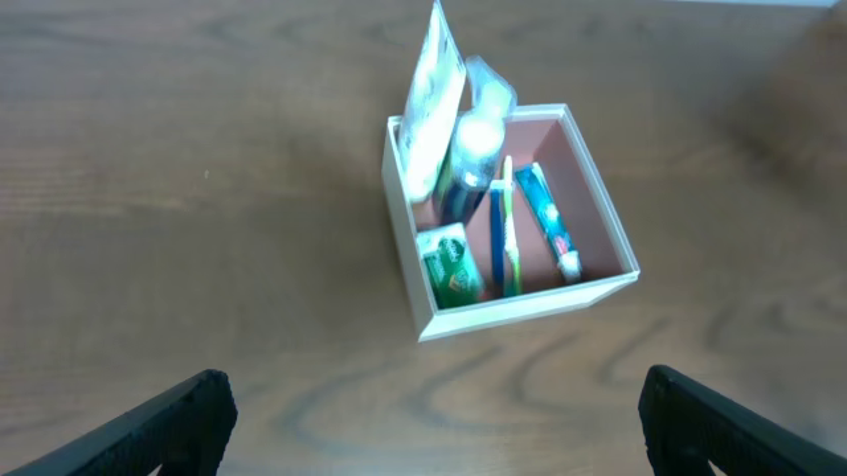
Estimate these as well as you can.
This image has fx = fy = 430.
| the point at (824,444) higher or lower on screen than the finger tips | lower |
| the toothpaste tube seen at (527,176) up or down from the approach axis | down |
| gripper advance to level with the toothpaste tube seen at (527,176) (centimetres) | 41.1 |
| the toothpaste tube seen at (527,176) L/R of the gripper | right |
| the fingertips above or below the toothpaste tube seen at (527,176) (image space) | below |
